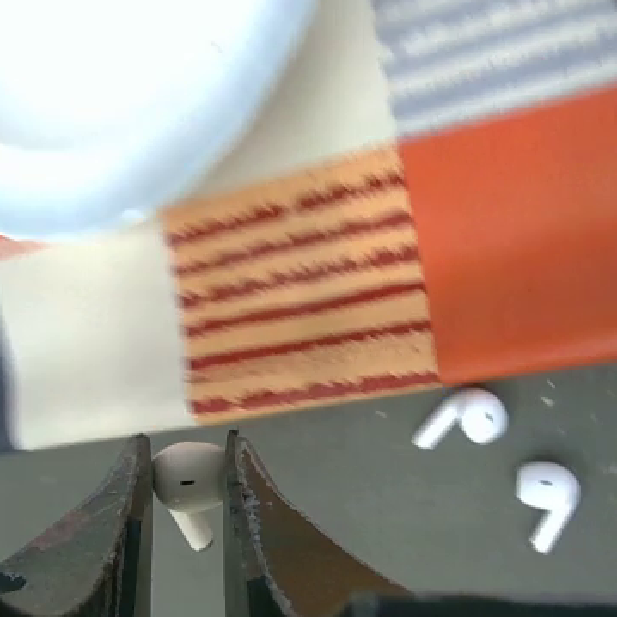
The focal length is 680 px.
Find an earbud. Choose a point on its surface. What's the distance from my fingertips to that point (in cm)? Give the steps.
Where the fingertips would meet: pixel (194, 452), depth ≈ 14.9 cm
Earbud: pixel (473, 408), depth ≈ 22.0 cm
Ahead = object depth - fingertip depth = 22.0 - 14.9 = 7.1 cm
Right of the fingertips ≈ 9.0 cm
Down from the fingertips ≈ -0.5 cm
Straight-line distance = √(ahead² + right² + down²) = √(7.1² + 9.0² + (-0.5)²) = 11.5 cm
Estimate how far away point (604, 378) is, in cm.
21.3
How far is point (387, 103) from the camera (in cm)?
22.3
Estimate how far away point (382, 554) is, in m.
0.25
